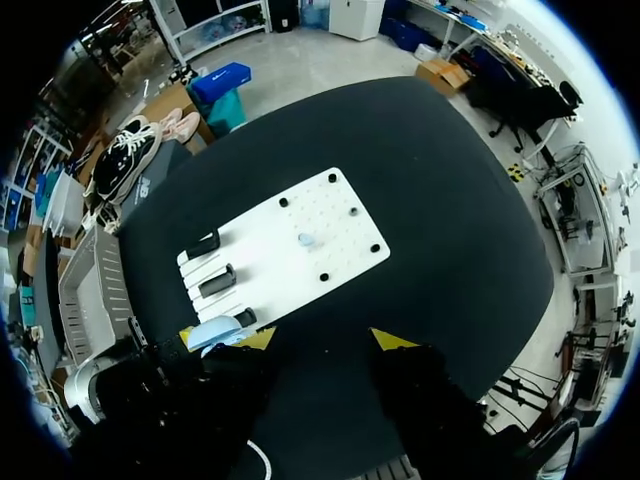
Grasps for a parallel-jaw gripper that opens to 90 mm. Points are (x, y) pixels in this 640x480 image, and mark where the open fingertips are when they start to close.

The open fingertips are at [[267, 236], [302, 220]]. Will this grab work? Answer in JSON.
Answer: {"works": false, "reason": "misses"}

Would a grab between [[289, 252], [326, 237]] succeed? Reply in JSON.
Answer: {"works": true}

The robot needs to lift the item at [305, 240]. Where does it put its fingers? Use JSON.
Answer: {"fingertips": [[294, 247], [320, 237]]}

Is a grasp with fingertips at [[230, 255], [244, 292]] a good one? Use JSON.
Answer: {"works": true}

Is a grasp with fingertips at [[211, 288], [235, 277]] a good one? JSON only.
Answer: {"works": false, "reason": "too_narrow"}

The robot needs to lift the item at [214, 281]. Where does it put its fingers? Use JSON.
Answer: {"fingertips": [[217, 269], [230, 296]]}

